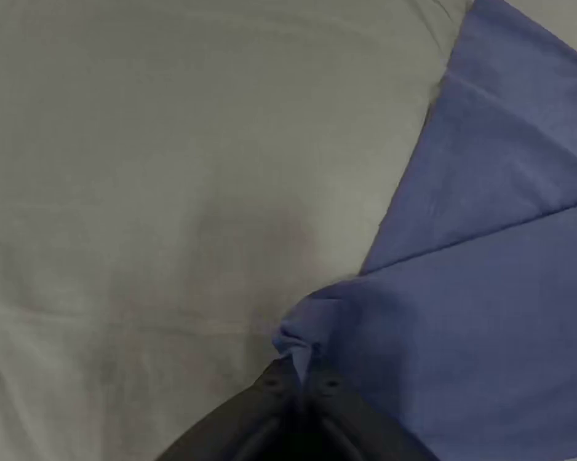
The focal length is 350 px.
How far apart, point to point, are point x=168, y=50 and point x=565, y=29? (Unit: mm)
about 511 mm
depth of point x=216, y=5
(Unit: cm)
about 23.0 cm
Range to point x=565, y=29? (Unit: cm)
about 33.2 cm
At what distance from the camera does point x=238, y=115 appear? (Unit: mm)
about 175 mm
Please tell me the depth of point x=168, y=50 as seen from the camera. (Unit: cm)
about 19.8 cm
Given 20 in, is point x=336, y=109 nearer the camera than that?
yes
